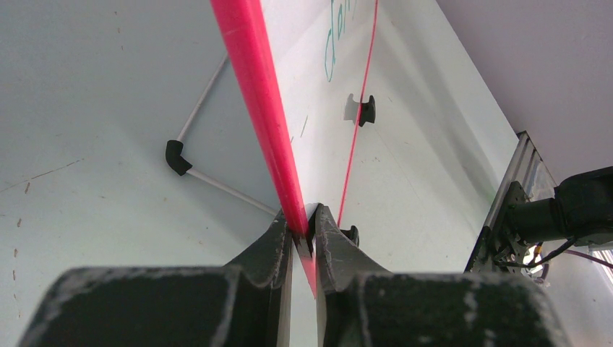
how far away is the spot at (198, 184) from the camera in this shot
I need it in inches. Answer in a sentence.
The camera sees the spot at (198, 184) at a depth of 8.9in.
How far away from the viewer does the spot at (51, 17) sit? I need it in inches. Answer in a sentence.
Looking through the camera, the spot at (51, 17) is about 8.0in away.
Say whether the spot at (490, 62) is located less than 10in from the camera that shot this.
No.
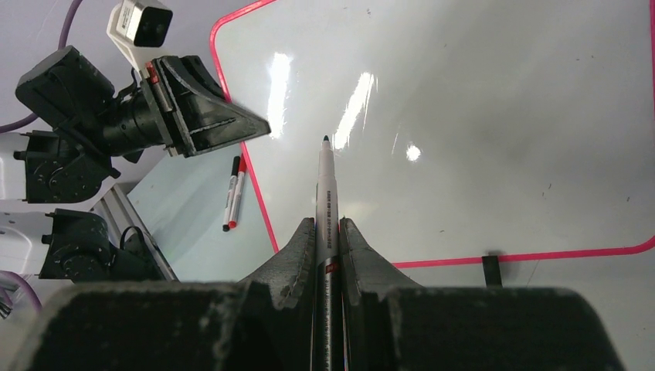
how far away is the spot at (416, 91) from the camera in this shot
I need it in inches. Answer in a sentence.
The camera sees the spot at (416, 91) at a depth of 10.9in.
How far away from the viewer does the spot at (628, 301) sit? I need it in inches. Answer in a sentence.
Looking through the camera, the spot at (628, 301) is about 10.1in away.
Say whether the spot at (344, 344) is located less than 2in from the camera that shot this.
No.
